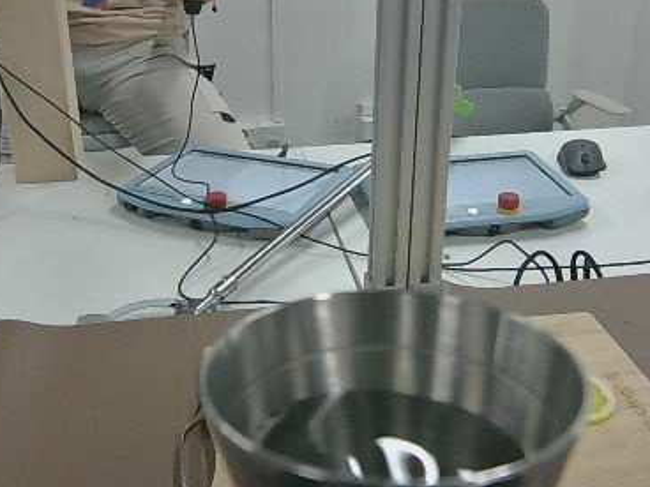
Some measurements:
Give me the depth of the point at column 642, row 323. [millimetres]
726 mm
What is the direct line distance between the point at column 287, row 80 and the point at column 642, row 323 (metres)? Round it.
2.05 m
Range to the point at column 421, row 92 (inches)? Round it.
26 in
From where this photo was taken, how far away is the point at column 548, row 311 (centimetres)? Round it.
74 cm
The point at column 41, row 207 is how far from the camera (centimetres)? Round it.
119 cm
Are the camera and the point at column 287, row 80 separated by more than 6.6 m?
no
